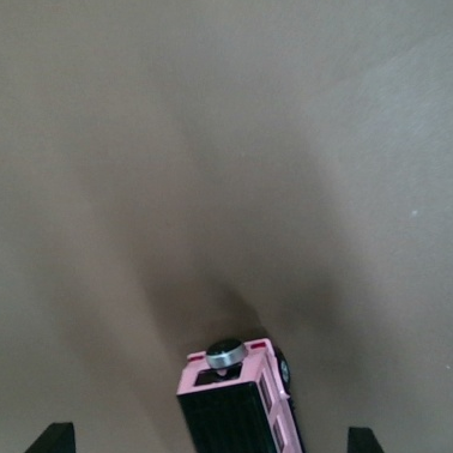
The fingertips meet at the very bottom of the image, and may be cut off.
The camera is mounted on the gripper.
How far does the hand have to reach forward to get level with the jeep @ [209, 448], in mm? 49 mm.
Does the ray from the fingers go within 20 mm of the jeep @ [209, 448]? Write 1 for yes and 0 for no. 0
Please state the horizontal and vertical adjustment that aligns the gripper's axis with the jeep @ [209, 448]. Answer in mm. Left by 6 mm / down by 30 mm.
